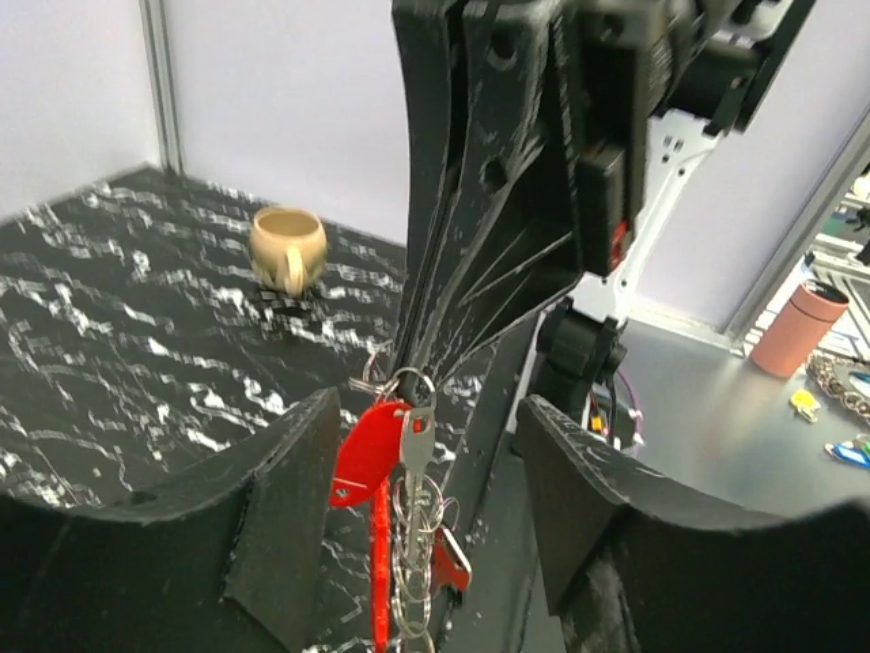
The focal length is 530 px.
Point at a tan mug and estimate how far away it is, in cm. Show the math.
Location: (288, 237)
Edges: (250, 251), (325, 251)
Apparent span = 325 − 250 = 75 px
True span ≈ 9.4 cm
Distance from the camera = focal length × true span ÷ apparent span = 530 × 9.4 ÷ 75 = 66.4 cm
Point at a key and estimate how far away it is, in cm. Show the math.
Location: (418, 429)
Edges: (417, 408), (417, 557)
Apparent span = 557 − 408 = 149 px
True span ≈ 5.3 cm
Distance from the camera = focal length × true span ÷ apparent span = 530 × 5.3 ÷ 149 = 18.9 cm
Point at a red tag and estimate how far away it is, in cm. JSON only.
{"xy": [370, 449], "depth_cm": 18.2}
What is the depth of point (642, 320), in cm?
82.8
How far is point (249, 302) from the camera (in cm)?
68.9
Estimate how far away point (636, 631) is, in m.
0.073
